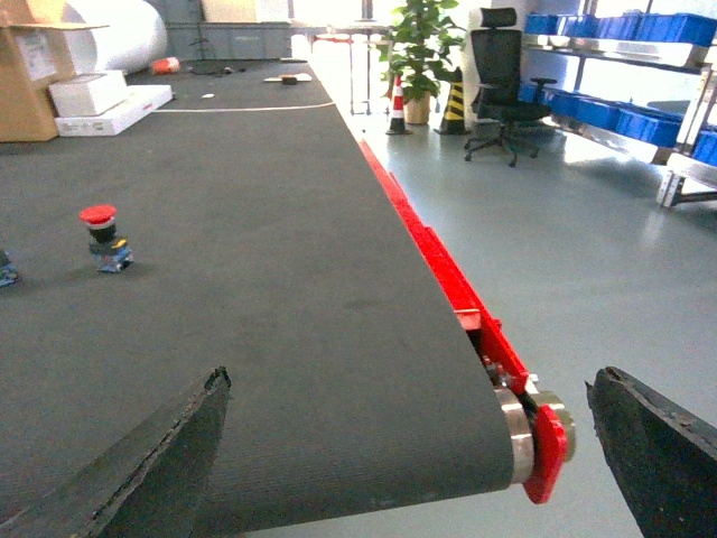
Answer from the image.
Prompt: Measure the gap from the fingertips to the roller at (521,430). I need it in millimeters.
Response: Around 327 mm.

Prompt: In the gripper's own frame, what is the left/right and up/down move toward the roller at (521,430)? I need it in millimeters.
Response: Right 121 mm; down 236 mm.

